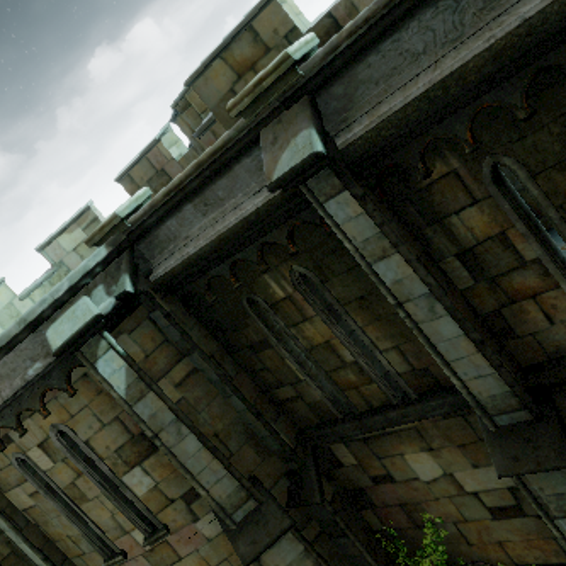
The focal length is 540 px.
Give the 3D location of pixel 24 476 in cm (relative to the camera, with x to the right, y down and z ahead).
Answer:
(-440, 330, 864)

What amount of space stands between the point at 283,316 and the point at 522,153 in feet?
12.1

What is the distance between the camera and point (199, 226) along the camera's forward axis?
7.54m

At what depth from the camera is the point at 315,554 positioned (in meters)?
8.84

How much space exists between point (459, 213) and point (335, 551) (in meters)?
6.21

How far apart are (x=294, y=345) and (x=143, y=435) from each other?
9.26ft

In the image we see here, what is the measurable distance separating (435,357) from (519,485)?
1921 millimetres

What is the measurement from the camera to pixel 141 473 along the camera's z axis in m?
8.65

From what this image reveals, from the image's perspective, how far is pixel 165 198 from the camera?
7.28 m

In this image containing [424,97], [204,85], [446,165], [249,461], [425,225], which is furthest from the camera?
[204,85]

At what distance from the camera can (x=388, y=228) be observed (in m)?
6.31

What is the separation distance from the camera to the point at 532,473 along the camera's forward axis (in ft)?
23.2

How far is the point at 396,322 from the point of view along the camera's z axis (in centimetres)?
753

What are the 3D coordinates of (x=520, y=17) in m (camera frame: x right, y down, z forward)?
(1.94, -2.25, 5.02)

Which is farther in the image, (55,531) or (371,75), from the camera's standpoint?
(55,531)

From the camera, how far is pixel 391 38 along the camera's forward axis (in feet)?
18.2

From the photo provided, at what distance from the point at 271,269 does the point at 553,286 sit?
10.7 ft

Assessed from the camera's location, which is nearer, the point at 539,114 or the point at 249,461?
the point at 539,114

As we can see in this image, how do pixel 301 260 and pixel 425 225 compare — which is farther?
pixel 301 260

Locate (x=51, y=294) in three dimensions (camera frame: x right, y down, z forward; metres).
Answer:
(-3.41, 0.17, 7.50)

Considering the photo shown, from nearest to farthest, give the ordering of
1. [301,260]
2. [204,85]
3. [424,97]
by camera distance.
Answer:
[424,97], [301,260], [204,85]

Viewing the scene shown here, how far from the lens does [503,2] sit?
5.12 meters

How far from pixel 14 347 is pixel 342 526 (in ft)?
19.4
